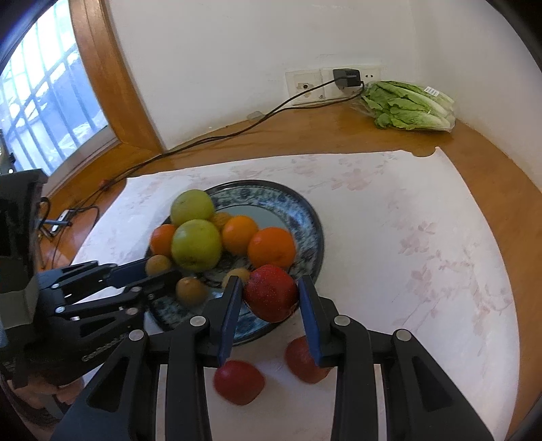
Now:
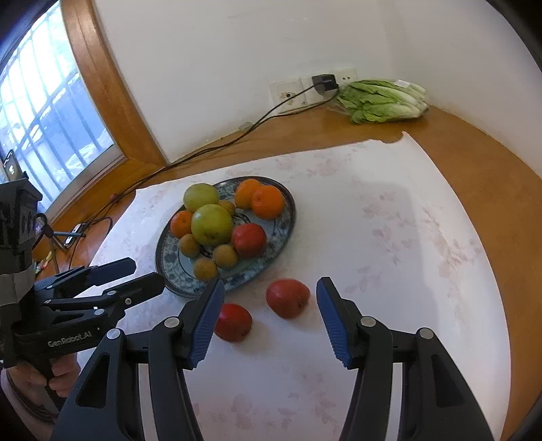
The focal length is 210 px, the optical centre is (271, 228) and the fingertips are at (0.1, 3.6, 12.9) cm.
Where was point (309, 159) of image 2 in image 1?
[332, 166]
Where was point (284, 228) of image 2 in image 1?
[308, 259]
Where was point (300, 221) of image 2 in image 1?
[326, 246]
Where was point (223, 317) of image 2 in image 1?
[226, 375]
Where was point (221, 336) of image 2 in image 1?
[224, 395]
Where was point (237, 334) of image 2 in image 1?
[244, 396]
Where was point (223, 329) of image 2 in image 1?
[227, 388]
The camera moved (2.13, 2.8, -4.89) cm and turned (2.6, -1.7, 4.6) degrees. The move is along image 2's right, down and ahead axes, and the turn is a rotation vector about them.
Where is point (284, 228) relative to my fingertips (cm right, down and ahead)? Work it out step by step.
Same point in image 1: (308, 259)
Lens distortion: small
Corrected for the turn = (308, 259) rotated by (-2.6, 1.7, -4.6) degrees = (318, 266)
Shift in y = 266 - 228 = 38 px
Pixels from centre = 266 - 228 = 38 px
Depth = (focal length × move down - pixels from centre × move ahead) / shift = (210 × 2.8 - 38 × (-4.89)) / 38 = (588 - (-185.82)) / 38 = 773.82 / 38 = 20.4 cm
Right of the camera = (x - centre x) × depth / focal length = (284 - 271) × 20.4 / 210 = 1.3 cm
Down from the camera = (y - centre y) × depth / focal length = (228 - 228) × 20.4 / 210 = 0.0 cm
Offset = (right, down, depth) - fingertips = (1.3, 0.0, 20.4) - (0.1, 3.6, 12.9) = (1.2, -3.6, 7.5) cm
If I closed now, would that point be between the fingertips? no
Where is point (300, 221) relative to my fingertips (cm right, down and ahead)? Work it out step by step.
Same point in image 1: (326, 246)
Lens distortion: small
Corrected for the turn = (326, 246) rotated by (-2.6, 1.7, -4.6) degrees = (335, 251)
Shift in x = 335 - 300 = 35 px
Pixels from centre = 335 - 271 = 64 px
Depth = (focal length × move right - pixels from centre × move ahead) / shift = (210 × 2.13 - 64 × (-4.89)) / 35 = (447.3 - (-312.96)) / 35 = 760.26 / 35 = 21.7 cm
Right of the camera = (x - centre x) × depth / focal length = (300 - 271) × 21.7 / 210 = 3.0 cm
Down from the camera = (y - centre y) × depth / focal length = (221 - 228) × 21.7 / 210 = -0.7 cm
Offset = (right, down, depth) - fingertips = (3.0, -0.7, 21.7) - (0.1, 3.6, 12.9) = (2.9, -4.3, 8.8) cm
If I closed now, would that point be between the fingertips? no
